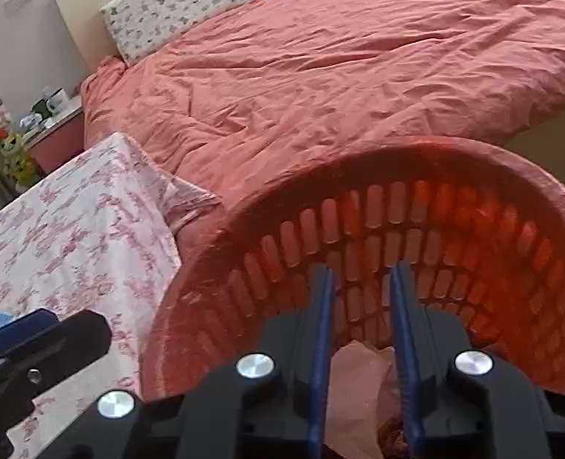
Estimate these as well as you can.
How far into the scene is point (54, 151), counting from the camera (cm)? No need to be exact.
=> Maybe 211 cm.
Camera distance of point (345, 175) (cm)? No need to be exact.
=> 34 cm from the camera.
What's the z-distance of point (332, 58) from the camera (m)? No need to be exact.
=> I'd estimate 1.14 m.
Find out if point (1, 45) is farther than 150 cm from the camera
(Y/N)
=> Y
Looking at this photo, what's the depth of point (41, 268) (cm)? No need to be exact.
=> Roughly 40 cm.
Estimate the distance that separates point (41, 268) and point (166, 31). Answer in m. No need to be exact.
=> It comes to 1.93 m.
